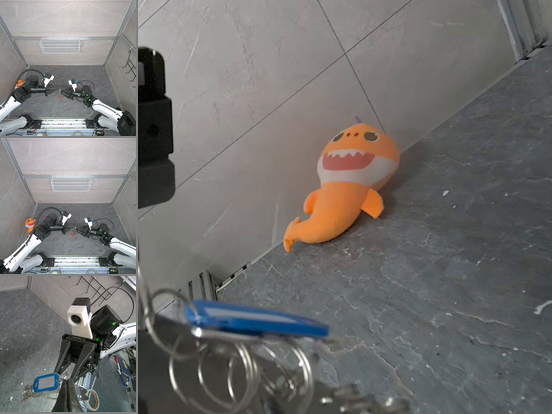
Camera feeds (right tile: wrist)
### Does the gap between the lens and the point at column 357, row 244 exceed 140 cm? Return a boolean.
False

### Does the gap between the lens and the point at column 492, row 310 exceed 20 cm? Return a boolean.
True

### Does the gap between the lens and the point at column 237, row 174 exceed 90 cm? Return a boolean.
False

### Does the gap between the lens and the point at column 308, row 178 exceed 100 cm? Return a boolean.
False

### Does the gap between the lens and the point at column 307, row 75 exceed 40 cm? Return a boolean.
True

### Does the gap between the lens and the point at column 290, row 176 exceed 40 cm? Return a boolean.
True

